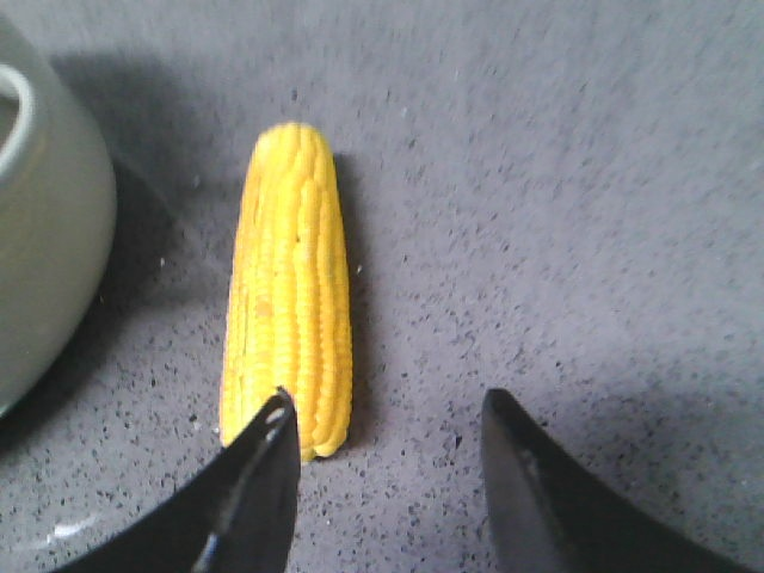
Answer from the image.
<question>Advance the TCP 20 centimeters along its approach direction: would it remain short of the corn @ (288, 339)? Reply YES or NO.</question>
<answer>NO</answer>
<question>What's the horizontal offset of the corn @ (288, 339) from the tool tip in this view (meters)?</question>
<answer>left: 0.036 meters</answer>
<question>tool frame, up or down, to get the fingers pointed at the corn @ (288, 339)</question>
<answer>down</answer>
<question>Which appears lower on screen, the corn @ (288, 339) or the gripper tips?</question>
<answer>the gripper tips</answer>
